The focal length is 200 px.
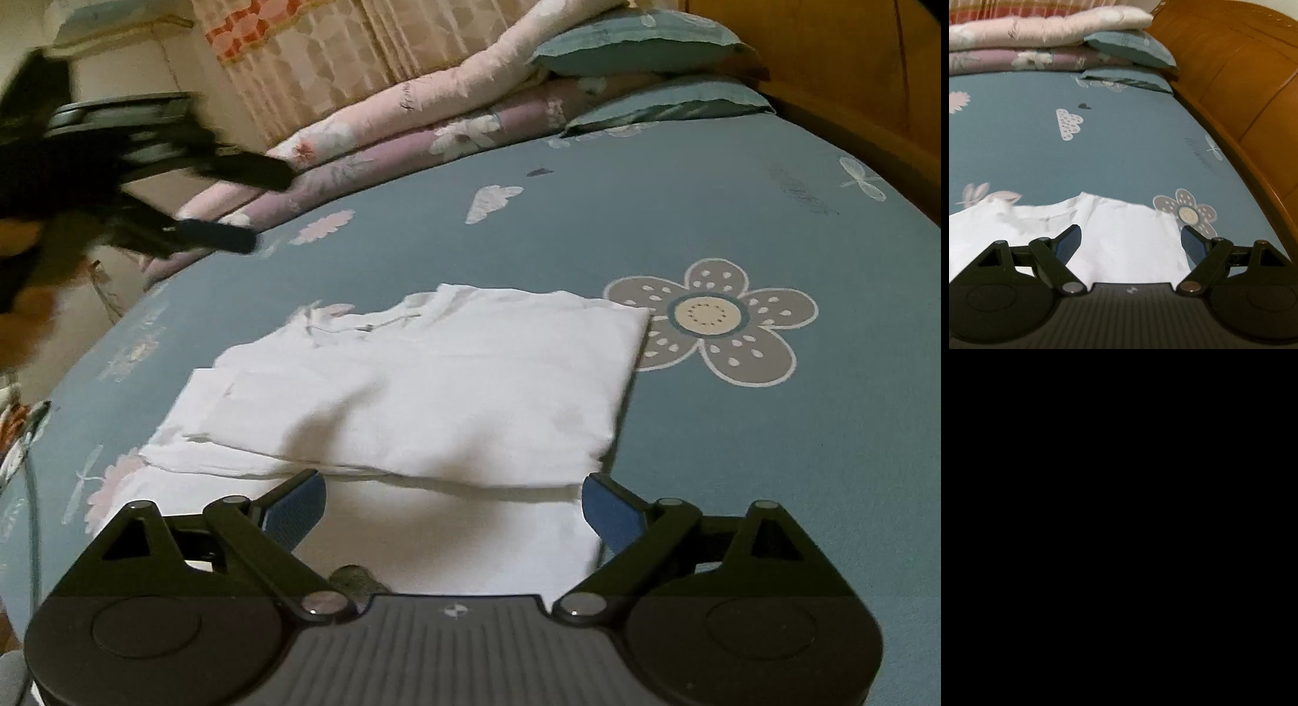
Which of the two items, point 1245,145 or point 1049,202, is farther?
point 1245,145

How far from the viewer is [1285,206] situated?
44.9 centimetres

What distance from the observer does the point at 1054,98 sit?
55.0cm

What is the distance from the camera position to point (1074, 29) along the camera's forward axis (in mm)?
579

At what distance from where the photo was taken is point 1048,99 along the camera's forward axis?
53.7 cm

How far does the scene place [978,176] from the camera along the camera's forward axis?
0.994 ft

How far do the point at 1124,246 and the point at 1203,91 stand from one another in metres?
0.714

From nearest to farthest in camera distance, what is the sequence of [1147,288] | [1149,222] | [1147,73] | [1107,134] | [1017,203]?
1. [1147,288]
2. [1017,203]
3. [1149,222]
4. [1107,134]
5. [1147,73]

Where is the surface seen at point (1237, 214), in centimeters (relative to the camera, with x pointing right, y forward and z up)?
(30.6, 46.5, -10.6)

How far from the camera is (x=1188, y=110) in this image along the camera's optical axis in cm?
81.1

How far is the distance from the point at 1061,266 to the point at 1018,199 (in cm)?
27.9

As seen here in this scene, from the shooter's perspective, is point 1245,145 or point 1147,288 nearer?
point 1147,288

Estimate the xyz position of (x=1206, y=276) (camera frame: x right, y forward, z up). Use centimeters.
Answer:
(3.1, 6.3, -3.8)

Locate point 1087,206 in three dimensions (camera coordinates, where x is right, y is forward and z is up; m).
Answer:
(-0.063, 0.341, -0.056)

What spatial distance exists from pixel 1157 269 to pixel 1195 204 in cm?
20.1

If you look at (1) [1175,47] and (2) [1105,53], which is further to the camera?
(1) [1175,47]

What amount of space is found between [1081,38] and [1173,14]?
27.60 inches

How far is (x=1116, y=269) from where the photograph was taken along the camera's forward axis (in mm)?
277

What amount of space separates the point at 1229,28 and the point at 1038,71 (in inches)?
32.54

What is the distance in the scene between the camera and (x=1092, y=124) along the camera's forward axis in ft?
1.690

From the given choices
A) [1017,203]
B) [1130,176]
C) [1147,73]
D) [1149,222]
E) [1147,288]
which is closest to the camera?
[1147,288]

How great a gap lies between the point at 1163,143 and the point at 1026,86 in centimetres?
47.9

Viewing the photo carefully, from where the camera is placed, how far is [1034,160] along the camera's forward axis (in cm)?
37.4
